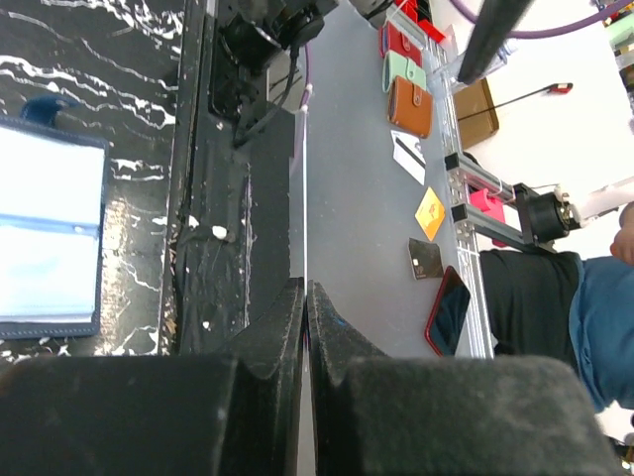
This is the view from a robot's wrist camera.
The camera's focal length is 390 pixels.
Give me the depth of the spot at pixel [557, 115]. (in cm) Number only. 214.9
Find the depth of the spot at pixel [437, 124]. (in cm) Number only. 77.6
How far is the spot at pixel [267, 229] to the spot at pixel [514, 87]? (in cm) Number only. 248.0
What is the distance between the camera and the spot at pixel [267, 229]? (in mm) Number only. 424
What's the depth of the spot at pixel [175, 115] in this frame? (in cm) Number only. 38.5
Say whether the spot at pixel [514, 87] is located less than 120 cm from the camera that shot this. Nope
